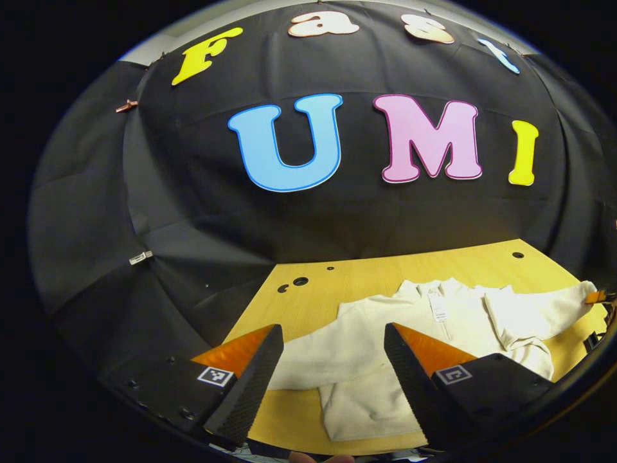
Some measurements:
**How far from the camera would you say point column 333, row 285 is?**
655 mm

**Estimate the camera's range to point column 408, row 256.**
721 mm

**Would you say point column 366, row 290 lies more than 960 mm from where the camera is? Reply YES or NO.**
NO

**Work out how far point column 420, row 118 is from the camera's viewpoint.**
449 mm

